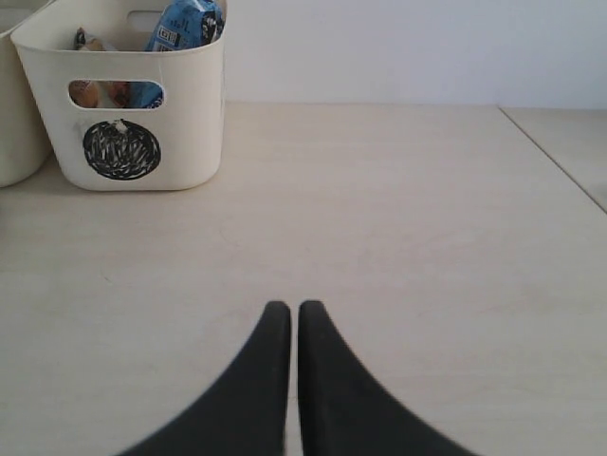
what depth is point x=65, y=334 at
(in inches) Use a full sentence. Point x=65, y=334 lies at roughly 13.0 in from the camera.
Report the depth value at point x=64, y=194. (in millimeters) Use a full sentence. Point x=64, y=194 sits 465 mm from the camera.
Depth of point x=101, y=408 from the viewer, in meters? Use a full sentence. From the viewpoint of this photo, point x=101, y=408 is 0.287 m away.
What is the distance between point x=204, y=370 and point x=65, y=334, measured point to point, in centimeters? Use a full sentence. Point x=65, y=334 lies at a distance from point x=204, y=370 of about 10.4 cm.
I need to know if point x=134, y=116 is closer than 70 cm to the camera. Yes.
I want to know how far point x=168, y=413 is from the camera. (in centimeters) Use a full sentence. In this image, the depth of point x=168, y=413 is roughly 28.6 cm.
